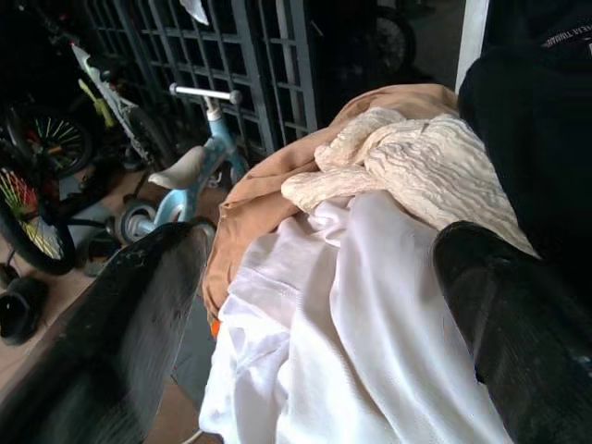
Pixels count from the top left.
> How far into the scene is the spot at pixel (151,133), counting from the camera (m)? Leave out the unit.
1.169
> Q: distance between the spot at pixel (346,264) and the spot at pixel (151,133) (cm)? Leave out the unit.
117.7
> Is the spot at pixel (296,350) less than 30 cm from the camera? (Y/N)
Y
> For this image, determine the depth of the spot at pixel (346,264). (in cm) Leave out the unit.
13.1
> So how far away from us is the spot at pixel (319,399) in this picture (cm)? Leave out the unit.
11.9
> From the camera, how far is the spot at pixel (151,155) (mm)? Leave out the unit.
1238
